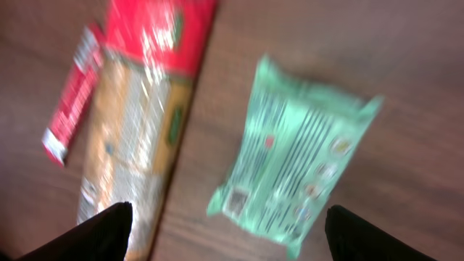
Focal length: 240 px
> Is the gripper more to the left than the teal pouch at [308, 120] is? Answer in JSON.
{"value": true}
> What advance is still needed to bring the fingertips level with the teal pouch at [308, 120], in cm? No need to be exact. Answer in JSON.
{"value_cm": 6}
